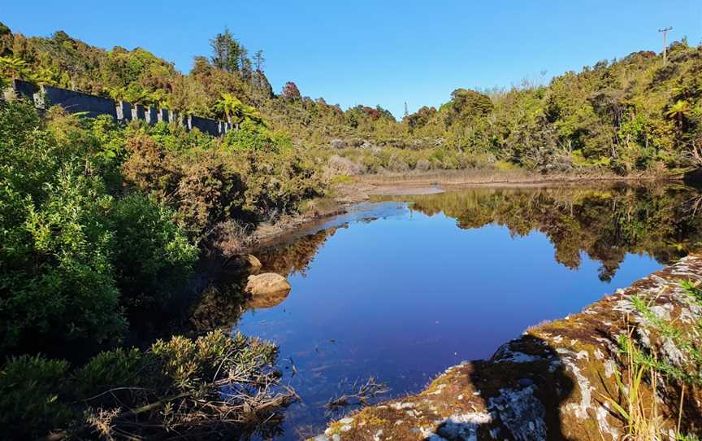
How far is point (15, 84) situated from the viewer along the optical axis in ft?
55.1

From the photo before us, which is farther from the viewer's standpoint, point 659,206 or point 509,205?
point 509,205

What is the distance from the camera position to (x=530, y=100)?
2717 inches

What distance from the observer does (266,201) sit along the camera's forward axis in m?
25.4

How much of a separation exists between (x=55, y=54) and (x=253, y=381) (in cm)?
5163

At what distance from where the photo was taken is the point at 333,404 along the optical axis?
773cm

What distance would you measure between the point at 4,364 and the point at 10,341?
53cm

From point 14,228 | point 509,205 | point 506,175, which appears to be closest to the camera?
point 14,228

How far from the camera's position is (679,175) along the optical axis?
3891cm

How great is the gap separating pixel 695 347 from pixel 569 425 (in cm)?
146

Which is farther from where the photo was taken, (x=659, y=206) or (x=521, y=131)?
(x=521, y=131)

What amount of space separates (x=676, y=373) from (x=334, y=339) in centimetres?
825

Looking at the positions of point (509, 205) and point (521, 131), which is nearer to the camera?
point (509, 205)

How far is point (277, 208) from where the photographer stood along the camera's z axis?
2634cm

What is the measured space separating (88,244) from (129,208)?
2977 mm

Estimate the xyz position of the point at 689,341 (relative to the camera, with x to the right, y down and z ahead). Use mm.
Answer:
(3492, 1245, 4195)

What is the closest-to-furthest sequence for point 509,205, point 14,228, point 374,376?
point 14,228, point 374,376, point 509,205

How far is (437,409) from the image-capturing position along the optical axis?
4383 millimetres

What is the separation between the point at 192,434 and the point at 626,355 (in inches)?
237

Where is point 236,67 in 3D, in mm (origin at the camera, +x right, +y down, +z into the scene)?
(-21777, -29217, 77562)

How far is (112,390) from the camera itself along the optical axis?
587cm

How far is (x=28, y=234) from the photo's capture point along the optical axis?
7238mm

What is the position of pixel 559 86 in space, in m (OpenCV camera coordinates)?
(31.57, -20.25, 61.59)
